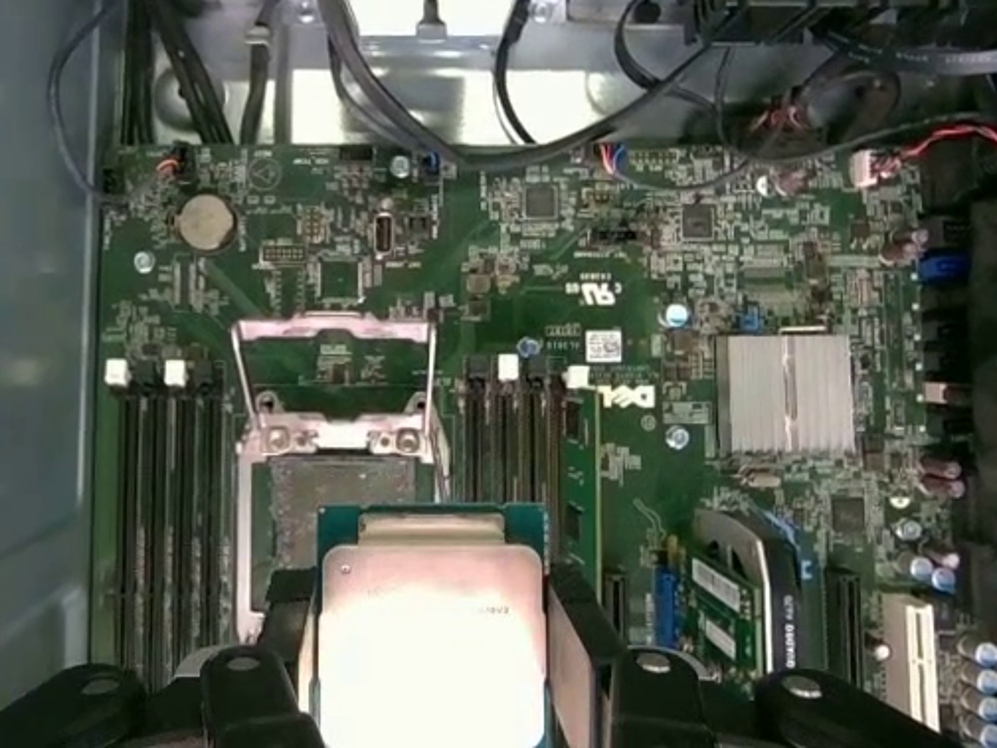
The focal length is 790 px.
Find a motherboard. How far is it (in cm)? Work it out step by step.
Location: (681, 371)
Endpoints: (97, 398), (927, 442)
Apparent span = sqrt((927 - 97)^2 + (442 - 398)^2) = 831 px
Real span ≈ 30.1 cm
Depth = focal length * real span / apparent span = 790 * 30.1 / 831 = 28.6 cm
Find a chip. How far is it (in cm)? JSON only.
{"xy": [541, 194], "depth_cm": 29.0}
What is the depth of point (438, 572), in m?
0.148
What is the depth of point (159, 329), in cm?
28.8
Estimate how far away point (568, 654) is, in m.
0.128
